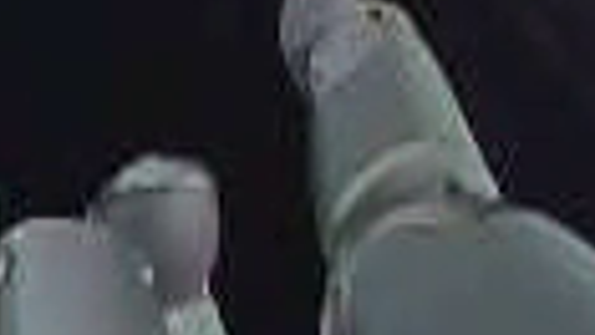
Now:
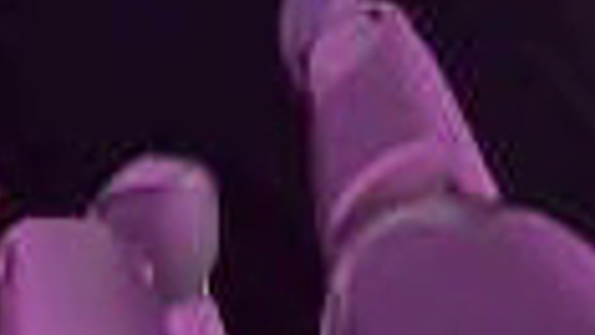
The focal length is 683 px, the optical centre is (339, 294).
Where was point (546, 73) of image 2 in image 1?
[530, 34]
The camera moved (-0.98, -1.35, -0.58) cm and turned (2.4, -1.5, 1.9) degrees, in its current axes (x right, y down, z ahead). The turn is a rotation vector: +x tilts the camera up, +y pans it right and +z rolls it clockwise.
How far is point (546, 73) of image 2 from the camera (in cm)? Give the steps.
Match in image 1: (530, 34)
Lens distortion: too large to triangulate
Depth by eye ≈ 93.2 cm
